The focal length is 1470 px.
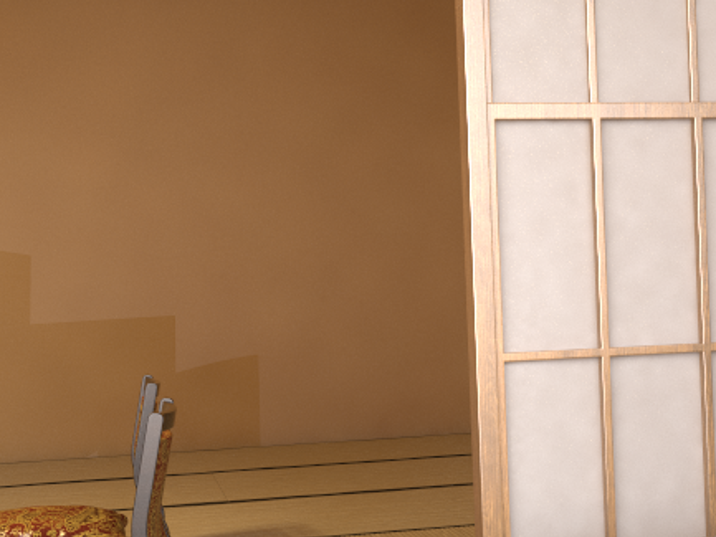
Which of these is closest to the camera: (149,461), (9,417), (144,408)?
(149,461)

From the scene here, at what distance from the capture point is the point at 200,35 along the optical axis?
7.62 meters

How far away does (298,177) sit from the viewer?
25.2ft

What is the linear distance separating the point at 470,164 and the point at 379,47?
6.13 meters

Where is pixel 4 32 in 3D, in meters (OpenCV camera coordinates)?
(-1.73, -1.17, 7.47)

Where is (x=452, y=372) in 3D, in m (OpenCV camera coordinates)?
(0.50, 0.56, 7.80)

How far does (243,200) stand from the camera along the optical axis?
7.64 m

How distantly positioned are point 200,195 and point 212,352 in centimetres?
80

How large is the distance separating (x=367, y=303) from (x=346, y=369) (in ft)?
1.19

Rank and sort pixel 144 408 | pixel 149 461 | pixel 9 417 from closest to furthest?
pixel 149 461 < pixel 144 408 < pixel 9 417

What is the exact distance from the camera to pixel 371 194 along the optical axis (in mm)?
7748

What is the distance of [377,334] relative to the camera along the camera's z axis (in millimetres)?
7737

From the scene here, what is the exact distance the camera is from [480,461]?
5.67 ft

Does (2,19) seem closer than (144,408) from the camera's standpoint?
No

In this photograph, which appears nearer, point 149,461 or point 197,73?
point 149,461

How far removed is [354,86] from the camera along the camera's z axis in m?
7.74

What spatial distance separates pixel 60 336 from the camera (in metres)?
7.48

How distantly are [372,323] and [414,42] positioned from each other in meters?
1.51

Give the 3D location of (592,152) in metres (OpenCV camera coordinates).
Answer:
(0.29, -0.14, 1.77)

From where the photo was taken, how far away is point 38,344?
746cm

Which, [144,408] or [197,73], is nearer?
[144,408]

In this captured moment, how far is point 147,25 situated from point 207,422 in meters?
2.04

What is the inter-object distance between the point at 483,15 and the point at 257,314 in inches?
235
